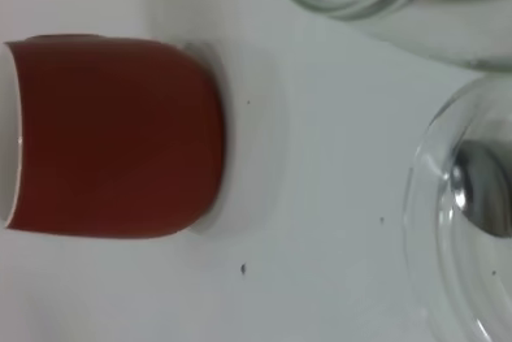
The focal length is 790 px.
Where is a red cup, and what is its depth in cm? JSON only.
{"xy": [104, 128], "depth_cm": 32.5}
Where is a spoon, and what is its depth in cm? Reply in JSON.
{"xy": [486, 195], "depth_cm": 20.7}
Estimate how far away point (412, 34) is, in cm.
24.4
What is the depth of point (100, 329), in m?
0.53
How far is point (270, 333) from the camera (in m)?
0.33
